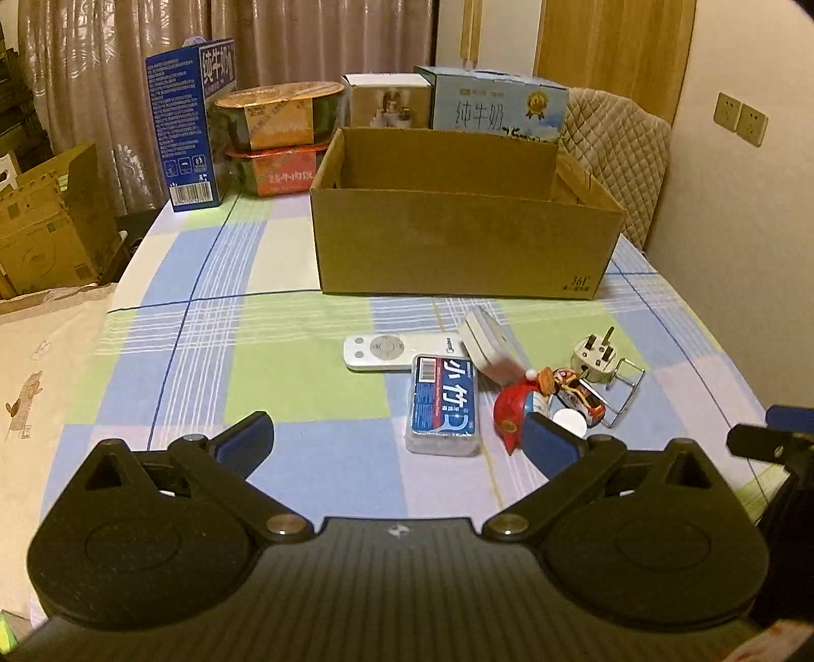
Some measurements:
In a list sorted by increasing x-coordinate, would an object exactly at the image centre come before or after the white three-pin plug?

before

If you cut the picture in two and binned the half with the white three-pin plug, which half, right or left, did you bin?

right

